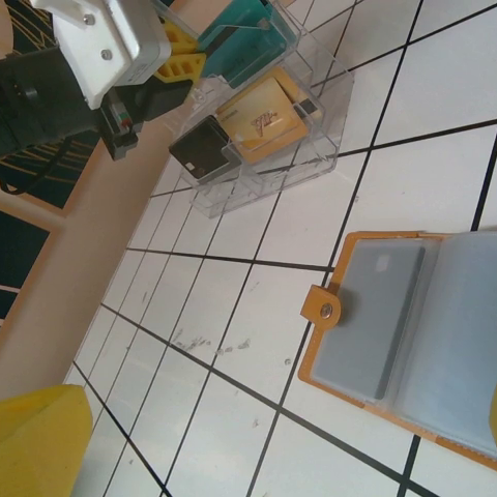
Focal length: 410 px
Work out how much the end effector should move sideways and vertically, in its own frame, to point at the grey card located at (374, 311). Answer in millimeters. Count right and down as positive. [51, 61]
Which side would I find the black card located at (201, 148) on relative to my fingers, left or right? left
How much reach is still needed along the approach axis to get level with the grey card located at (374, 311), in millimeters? 125
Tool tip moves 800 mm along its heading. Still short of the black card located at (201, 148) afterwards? no
